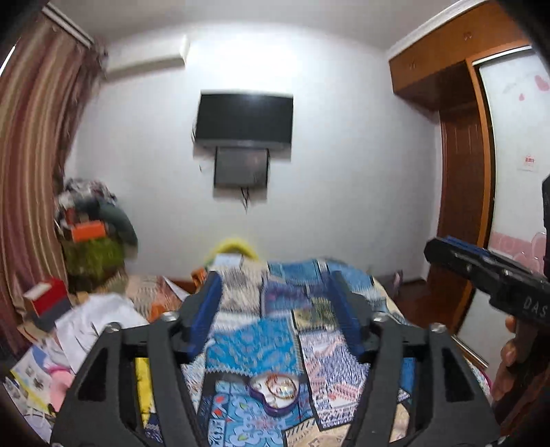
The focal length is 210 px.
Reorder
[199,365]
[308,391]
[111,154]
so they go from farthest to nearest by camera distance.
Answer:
1. [111,154]
2. [199,365]
3. [308,391]

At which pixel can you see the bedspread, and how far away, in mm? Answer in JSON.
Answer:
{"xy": [254, 347], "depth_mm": 451}

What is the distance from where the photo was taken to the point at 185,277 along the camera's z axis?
1.650m

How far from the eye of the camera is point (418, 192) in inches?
71.25

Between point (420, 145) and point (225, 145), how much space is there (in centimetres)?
192.6

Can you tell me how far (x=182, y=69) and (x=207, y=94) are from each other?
43.6 cm

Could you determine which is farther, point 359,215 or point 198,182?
point 359,215

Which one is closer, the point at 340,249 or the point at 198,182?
the point at 198,182

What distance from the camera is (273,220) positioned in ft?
5.489

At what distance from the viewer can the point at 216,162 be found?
4.817 feet

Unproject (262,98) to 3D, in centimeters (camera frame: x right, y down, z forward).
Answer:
(-10.5, -94.6, 143.1)

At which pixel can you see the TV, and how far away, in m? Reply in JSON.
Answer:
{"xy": [245, 119], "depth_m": 1.442}

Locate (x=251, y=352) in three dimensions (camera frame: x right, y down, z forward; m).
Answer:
(-0.057, 0.312, 0.434)

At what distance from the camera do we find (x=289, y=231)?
1705 mm

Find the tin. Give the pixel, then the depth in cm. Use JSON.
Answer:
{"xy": [274, 392], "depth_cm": 30.4}

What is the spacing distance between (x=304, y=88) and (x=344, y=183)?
0.887 metres

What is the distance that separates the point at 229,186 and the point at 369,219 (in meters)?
1.240

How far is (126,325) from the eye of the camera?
607mm

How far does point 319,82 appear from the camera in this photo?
1.519 meters

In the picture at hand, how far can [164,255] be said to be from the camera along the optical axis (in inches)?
62.76
